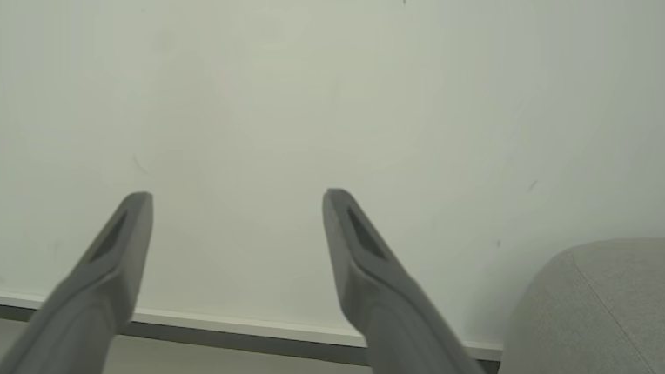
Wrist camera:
Q: From the camera's point of view, is point (48, 336) or point (270, 346) farther away?
A: point (270, 346)
Q: From the camera's point of view, is point (41, 216) or point (245, 5) farther away?
A: point (41, 216)
Q: Depth estimate for point (418, 96), please.
A: 22.8 inches
Q: From the camera, how far is point (659, 191)?
A: 23.9 inches
Q: Is point (20, 76) less than 57 inches out from the lens? (yes/no)
A: yes
